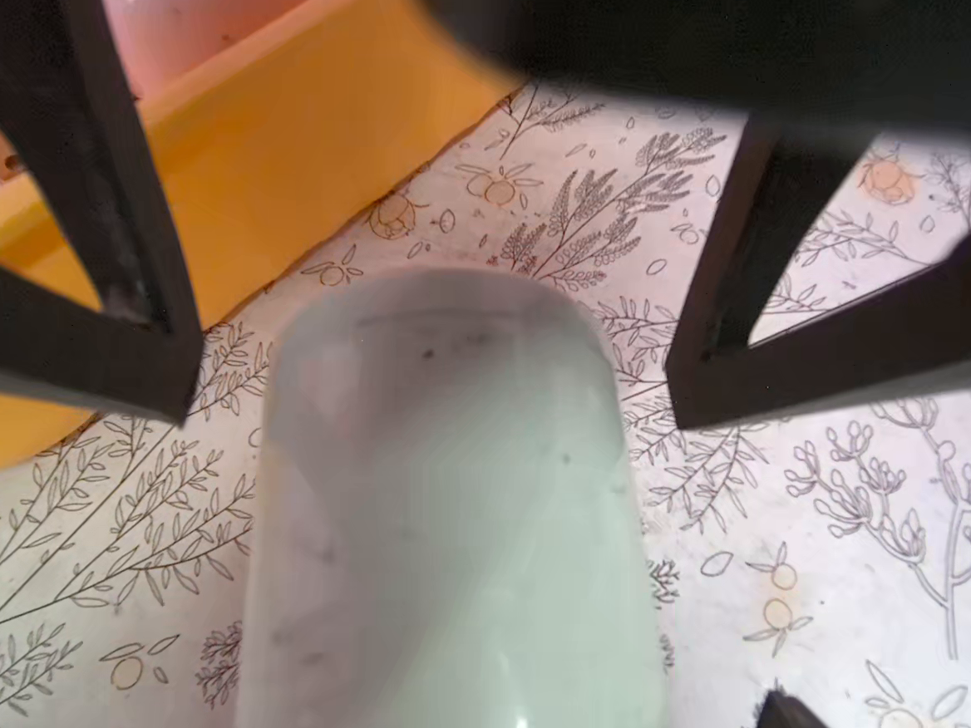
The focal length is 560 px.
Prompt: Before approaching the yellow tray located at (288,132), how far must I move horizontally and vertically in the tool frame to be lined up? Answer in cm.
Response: It's 5.9 cm left and 8.1 cm up.

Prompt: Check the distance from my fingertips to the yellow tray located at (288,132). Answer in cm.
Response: The gap is 12.8 cm.

